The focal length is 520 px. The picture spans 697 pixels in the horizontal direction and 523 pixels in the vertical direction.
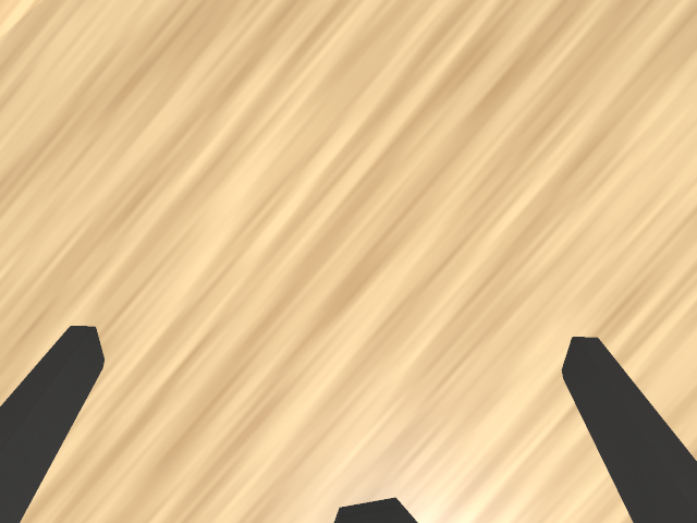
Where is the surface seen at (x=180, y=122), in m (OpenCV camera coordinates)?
(-0.042, -0.035, 0.129)

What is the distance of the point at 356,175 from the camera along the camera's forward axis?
13.0cm

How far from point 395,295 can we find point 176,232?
5.8 centimetres

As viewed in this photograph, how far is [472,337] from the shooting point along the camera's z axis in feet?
0.433

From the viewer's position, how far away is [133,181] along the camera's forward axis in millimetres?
129

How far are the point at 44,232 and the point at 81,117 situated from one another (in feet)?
0.101

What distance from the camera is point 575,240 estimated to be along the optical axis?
0.131m

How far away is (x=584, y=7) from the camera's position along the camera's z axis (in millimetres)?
129

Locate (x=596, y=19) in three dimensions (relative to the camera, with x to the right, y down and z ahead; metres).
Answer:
(0.061, -0.060, 0.129)

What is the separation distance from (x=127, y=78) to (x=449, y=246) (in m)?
0.091

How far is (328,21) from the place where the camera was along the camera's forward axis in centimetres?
12.8

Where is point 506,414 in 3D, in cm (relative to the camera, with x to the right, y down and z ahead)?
(4.0, 3.9, 13.3)

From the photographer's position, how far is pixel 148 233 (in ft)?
0.426

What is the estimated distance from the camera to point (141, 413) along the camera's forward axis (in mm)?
132

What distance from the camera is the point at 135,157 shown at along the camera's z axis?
0.423 feet
